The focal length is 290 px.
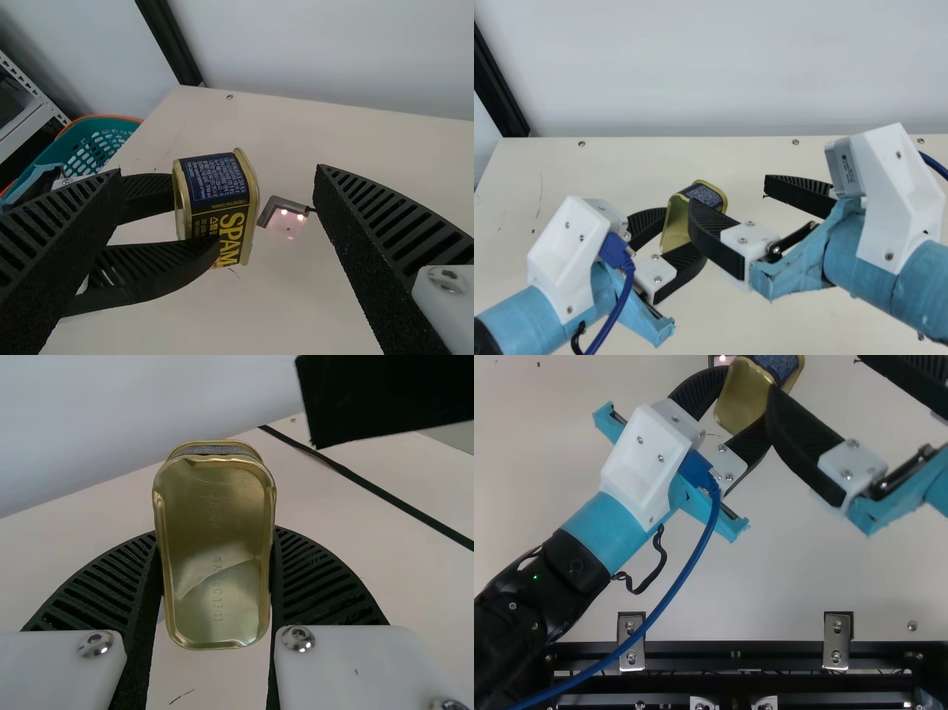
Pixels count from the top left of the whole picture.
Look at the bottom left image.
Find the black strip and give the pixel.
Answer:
(371, 488)

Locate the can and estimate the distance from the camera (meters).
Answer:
(215,555), 0.115 meters

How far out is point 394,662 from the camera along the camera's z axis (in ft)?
0.202

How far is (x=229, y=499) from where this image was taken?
0.356 ft

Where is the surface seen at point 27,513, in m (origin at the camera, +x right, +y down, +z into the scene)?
(-0.284, -0.019, 0.386)

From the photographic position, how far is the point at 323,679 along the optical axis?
5.8 cm

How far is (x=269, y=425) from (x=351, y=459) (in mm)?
184

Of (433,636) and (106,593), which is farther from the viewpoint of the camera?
(433,636)

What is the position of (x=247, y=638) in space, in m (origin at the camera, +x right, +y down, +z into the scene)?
(0.005, 0.048, 0.125)

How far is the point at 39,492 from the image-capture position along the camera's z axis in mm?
426

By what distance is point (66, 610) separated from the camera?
0.084m

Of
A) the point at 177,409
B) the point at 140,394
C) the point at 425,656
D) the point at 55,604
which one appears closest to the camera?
the point at 425,656

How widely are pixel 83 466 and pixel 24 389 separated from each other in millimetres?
124

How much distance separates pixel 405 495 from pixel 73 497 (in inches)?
20.61

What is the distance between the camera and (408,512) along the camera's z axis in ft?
1.465

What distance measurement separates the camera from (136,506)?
0.410 metres

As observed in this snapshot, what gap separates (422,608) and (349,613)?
31.6cm

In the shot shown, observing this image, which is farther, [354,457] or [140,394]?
[354,457]

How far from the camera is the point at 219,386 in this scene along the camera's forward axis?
534mm
